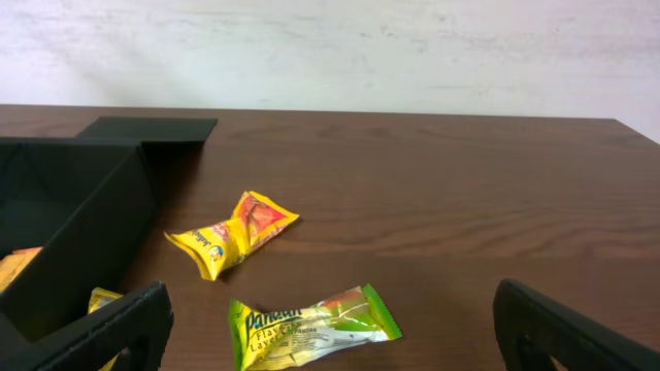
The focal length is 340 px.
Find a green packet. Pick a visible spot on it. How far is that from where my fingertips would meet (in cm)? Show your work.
Where the fingertips would meet: at (326, 306), depth ≈ 9.5 cm
Green packet: at (283, 339), depth ≈ 23.1 cm
Ahead = object depth − fingertip depth = 23.1 − 9.5 = 13.6 cm
Right of the fingertips ≈ -3.0 cm
Down from the fingertips ≈ 7.3 cm
Total distance = √(ahead² + right² + down²) = √(13.6² + (-3.0)² + 7.3²) = 15.7 cm
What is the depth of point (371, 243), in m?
0.339
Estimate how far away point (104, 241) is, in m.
0.271
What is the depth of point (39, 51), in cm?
56.9
